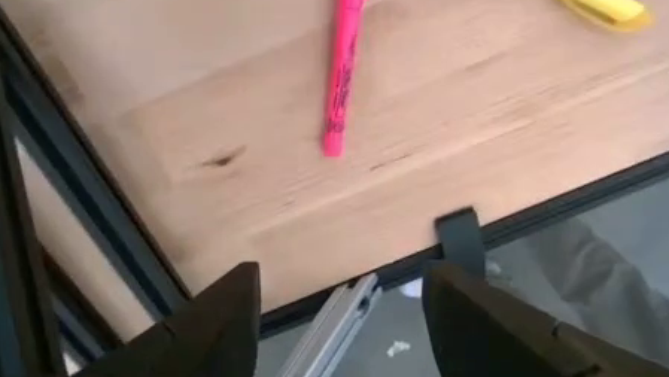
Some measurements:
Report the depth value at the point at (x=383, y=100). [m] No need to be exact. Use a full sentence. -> Looking through the camera, the point at (x=383, y=100) is about 0.25 m away.
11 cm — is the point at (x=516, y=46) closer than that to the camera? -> No.
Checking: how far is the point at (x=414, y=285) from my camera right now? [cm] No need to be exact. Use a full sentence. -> From where the picture was taken, the point at (x=414, y=285) is about 32 cm away.
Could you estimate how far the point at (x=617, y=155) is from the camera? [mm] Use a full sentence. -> Along the camera's viewing axis, the point at (x=617, y=155) is 303 mm out.
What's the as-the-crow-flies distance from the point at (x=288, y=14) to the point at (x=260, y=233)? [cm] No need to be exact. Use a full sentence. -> Measured point to point, the point at (x=288, y=14) and the point at (x=260, y=233) are 12 cm apart.
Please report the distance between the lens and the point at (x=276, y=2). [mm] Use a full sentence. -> The estimated depth of the point at (x=276, y=2) from the camera is 220 mm.
